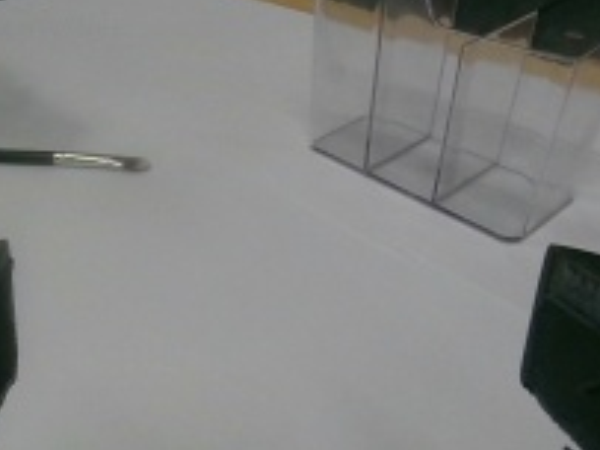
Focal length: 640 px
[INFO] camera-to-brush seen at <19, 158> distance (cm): 34.6
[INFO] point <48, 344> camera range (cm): 23.9
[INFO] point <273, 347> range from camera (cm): 24.5
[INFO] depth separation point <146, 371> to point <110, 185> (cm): 10.0
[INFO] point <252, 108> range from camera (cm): 40.8
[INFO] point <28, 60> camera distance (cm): 46.8
